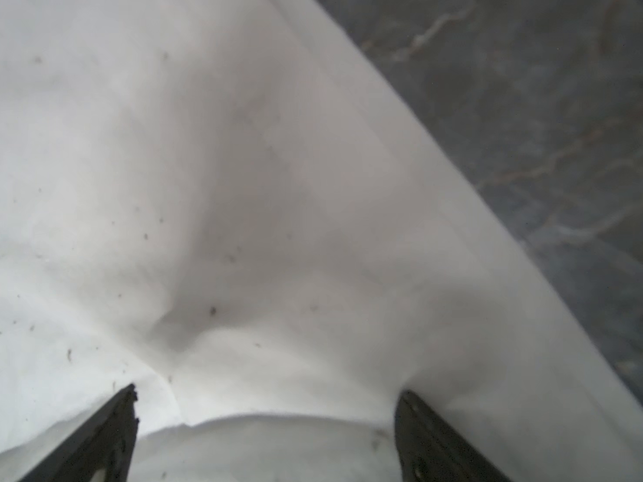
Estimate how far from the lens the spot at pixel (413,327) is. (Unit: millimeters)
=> 97
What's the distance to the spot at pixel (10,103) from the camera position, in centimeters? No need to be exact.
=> 9
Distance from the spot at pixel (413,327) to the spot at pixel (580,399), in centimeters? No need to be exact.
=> 5
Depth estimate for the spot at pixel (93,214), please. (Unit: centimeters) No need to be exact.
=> 10
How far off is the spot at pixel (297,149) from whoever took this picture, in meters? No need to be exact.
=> 0.09
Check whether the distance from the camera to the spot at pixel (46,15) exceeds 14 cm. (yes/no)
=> no
